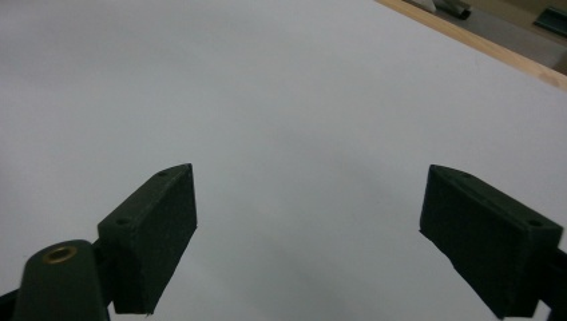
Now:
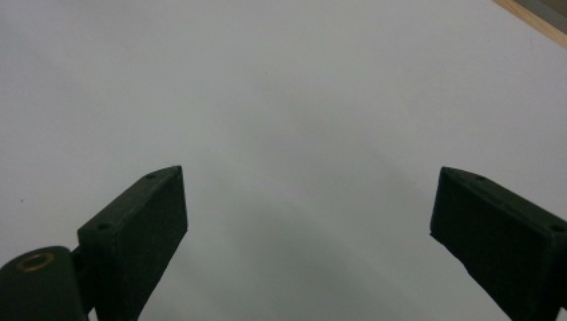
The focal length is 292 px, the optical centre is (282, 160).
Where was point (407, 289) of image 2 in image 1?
[376, 301]
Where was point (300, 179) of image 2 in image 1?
[271, 211]
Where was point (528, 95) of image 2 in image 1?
[479, 111]
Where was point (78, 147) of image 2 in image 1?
[74, 205]
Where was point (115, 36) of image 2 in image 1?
[103, 105]
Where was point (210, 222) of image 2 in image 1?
[192, 258]
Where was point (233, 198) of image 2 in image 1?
[211, 235]
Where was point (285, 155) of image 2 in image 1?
[257, 191]
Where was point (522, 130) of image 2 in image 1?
[475, 143]
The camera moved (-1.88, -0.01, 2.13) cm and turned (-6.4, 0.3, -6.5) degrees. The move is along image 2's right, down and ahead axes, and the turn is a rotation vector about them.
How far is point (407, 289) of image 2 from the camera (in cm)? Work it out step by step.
In image 1: (376, 301)
Lens distortion: small
With the camera's turn undone = (376, 301) rotated by (6.4, -0.3, 6.5) degrees = (356, 272)
Parallax in x = 356 - 407 = -51 px
Pixels from centre = 356 - 282 = 74 px
Depth = (focal length × move right - pixels from centre × move ahead) / parallax = (292 × (-1.88) - 74 × 2.13) / (-51) = (-548.96 - 157.62) / (-51) = -706.58 / (-51) = 13.9 cm
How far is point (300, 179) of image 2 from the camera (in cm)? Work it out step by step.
In image 1: (271, 211)
Lens distortion: small
With the camera's turn undone = (271, 211) rotated by (6.4, -0.3, 6.5) degrees = (266, 176)
Parallax in x = 266 - 300 = -34 px
Pixels from centre = 266 - 282 = -16 px
Depth = (focal length × move right - pixels from centre × move ahead) / parallax = (292 × (-1.88) - (-16) × 2.13) / (-34) = (-548.96 - (-34.08)) / (-34) = -514.88 / (-34) = 15.1 cm
